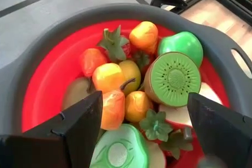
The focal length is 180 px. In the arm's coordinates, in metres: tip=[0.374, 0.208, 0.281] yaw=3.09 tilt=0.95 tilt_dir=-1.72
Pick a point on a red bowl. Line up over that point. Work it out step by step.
Red bowl: pixel (35, 97)
Spot straight below the gripper: (133, 126)
Offset right in the picture ≈ -0.085 m
Offset up in the picture ≈ 0.021 m
Picture right, in the arm's axes = (cos(yaw), sin(yaw)) = (cos(3.09), sin(3.09)) = (-0.999, 0.052)
Picture up, in the arm's axes = (-sin(yaw), cos(yaw)) = (-0.052, -0.999)
Move = offset right × picture right + offset up × picture up = -0.085 × (-0.999, 0.052) + 0.021 × (-0.052, -0.999) = (0.084, -0.025) m
Goal = tip + move = (0.374, 0.208) + (0.084, -0.025) = (0.458, 0.183) m
Length of the move = √(0.084² + (-0.025)²) = 0.088 m
Lined up before the move (within 0.02 m)? 0.088 ≥ 0.02, so no
